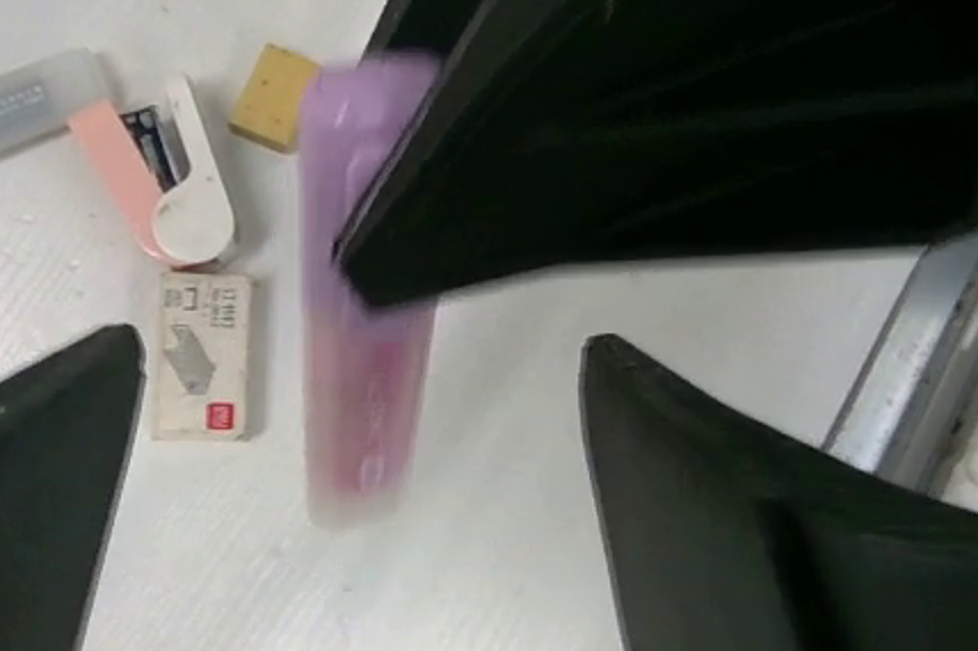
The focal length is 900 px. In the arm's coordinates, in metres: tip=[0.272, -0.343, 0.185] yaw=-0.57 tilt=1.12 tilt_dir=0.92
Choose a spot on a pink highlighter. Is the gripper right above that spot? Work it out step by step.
Pink highlighter: at (364, 352)
Going straight down, the gripper lands at: (355, 348)
Offset right in the image ≈ 0.001 m
Offset up in the image ≈ 0.000 m
Image right, in the arm's axes = (cos(yaw), sin(yaw)) = (cos(-0.57), sin(-0.57)) = (0.842, -0.540)
Image up, in the arm's axes = (-sin(yaw), cos(yaw)) = (0.540, 0.842)
Move = offset right × image right + offset up × image up = 0.001 × (0.842, -0.540) + 0.000 × (0.540, 0.842) = (0.001, -0.001) m
Target = tip + move = (0.272, -0.343) + (0.001, -0.001) = (0.273, -0.344) m
Length of the move = √(0.001² + (-0.001)²) = 0.001 m
Lined up (within 0.02 m)? 0.001 < 0.02, so yes
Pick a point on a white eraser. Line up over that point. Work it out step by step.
White eraser: at (206, 307)
Going straight down, the gripper lands at: (355, 348)
Offset right in the image ≈ -0.031 m
Offset up in the image ≈ 0.030 m
Image right, in the arm's axes = (cos(yaw), sin(yaw)) = (cos(-0.57), sin(-0.57)) = (0.842, -0.540)
Image up, in the arm's axes = (-sin(yaw), cos(yaw)) = (0.540, 0.842)
Move = offset right × image right + offset up × image up = -0.031 × (0.842, -0.540) + 0.030 × (0.540, 0.842) = (-0.010, 0.042) m
Target = tip + move = (0.272, -0.343) + (-0.010, 0.042) = (0.262, -0.301) m
Length of the move = √((-0.010)² + 0.042²) = 0.043 m
Lined up before the move (within 0.02 m)? 0.043 ≥ 0.02, so no
